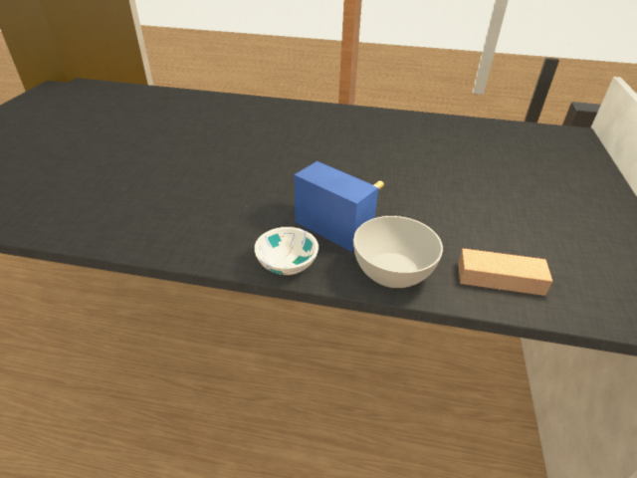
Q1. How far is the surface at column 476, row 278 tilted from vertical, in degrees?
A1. 0 deg.

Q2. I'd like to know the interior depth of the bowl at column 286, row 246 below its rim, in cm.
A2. 4.3 cm.

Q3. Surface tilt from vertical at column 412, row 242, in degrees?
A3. 29 deg.

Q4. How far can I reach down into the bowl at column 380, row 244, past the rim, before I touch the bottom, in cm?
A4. 7.1 cm.

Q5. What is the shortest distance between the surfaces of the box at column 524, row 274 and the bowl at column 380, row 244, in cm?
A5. 5.2 cm.

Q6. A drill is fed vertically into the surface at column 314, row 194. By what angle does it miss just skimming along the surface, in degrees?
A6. 0 deg.

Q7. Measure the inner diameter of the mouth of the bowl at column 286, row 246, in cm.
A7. 11.4 cm.

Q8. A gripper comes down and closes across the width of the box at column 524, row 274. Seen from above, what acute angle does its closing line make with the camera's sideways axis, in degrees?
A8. 80 deg.

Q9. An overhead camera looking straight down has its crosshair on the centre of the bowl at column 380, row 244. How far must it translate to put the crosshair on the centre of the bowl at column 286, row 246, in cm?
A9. 21.3 cm.

